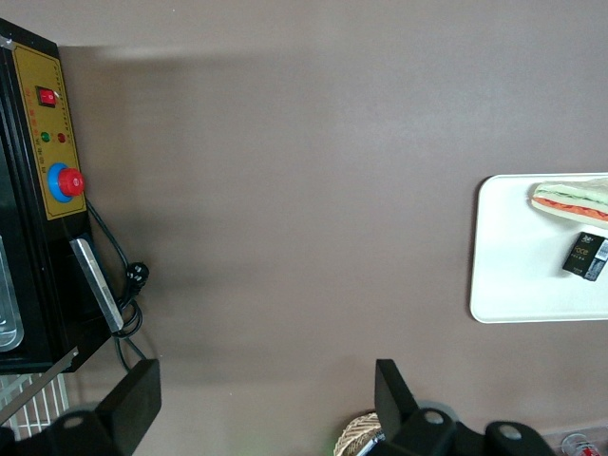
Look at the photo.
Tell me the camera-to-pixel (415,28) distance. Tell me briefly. Estimated at 547 mm.
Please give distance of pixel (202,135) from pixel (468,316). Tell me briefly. Just about 545 mm.
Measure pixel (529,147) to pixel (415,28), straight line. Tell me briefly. 258 mm or so.
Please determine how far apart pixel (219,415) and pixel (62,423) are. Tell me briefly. I get 665 mm.
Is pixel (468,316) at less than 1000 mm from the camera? yes
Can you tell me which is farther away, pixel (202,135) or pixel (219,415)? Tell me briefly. Pixel (219,415), I'd say.
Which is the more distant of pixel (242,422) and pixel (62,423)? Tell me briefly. My answer is pixel (242,422).
